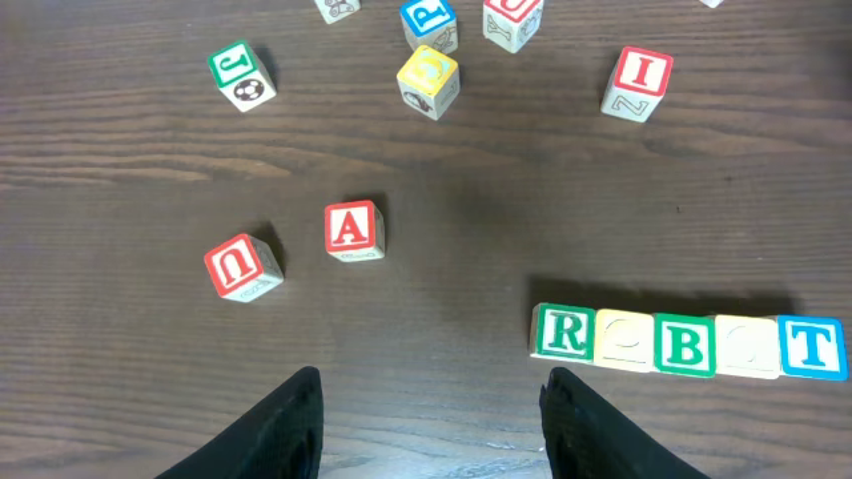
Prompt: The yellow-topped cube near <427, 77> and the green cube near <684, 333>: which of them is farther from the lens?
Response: The yellow-topped cube is deeper.

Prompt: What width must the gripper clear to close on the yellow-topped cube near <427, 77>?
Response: Just about 1.5 in.

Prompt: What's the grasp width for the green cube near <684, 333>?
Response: Around 1.2 in across.

